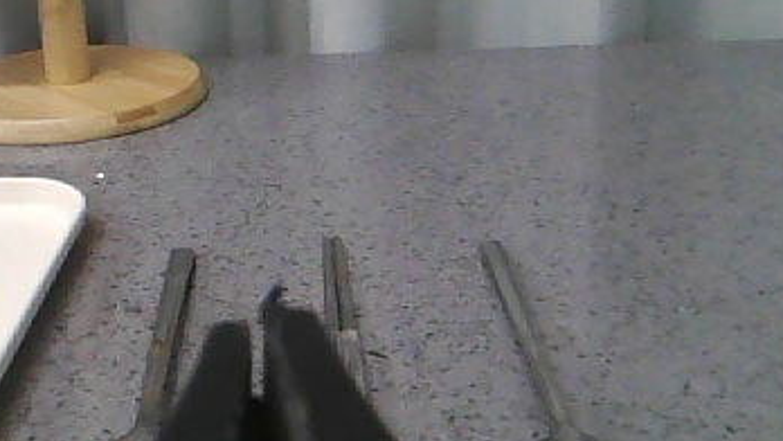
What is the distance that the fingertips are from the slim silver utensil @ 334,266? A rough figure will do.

29cm

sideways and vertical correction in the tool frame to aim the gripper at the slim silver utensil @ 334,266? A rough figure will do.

right 3cm, down 13cm

